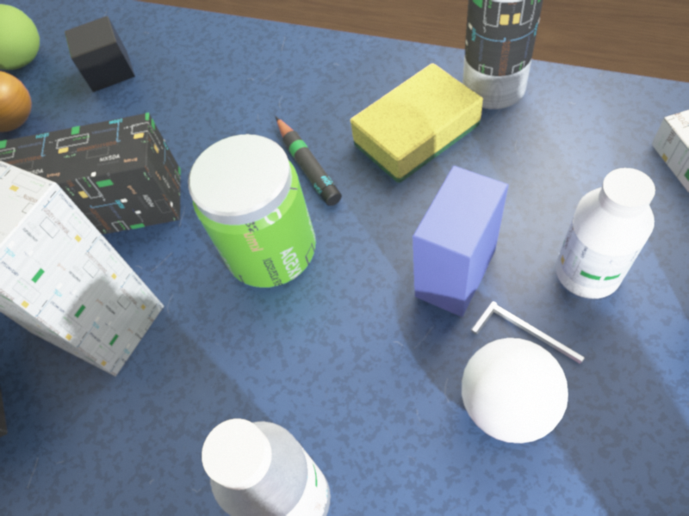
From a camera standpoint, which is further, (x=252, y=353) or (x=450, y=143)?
(x=450, y=143)

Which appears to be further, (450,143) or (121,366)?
(450,143)

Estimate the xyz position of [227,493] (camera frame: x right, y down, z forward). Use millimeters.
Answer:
(-58, 116, 291)

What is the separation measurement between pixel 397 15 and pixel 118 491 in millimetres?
1833

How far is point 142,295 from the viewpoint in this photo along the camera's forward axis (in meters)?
0.458

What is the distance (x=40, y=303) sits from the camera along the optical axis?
1.204 ft

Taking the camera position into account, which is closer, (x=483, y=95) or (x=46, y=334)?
(x=46, y=334)

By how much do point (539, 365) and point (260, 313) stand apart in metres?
0.220

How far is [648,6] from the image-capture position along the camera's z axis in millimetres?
1824

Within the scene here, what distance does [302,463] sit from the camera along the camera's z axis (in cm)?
31.3

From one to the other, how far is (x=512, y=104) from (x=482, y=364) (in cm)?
28.9

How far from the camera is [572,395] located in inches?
16.29

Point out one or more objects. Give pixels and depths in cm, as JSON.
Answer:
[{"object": "cube", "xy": [99, 53], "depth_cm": 60.1}, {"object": "hex key", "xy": [525, 328], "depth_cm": 43.8}, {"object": "box", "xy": [457, 239], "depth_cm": 38.3}, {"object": "marker", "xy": [309, 165], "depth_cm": 52.7}]

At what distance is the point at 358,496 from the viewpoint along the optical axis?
1.302 ft

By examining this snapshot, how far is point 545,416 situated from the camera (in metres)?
0.357

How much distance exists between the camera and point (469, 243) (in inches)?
14.98

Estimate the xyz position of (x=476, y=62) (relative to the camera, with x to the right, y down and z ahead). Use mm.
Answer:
(116, -173, 520)

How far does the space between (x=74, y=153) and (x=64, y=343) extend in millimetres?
159
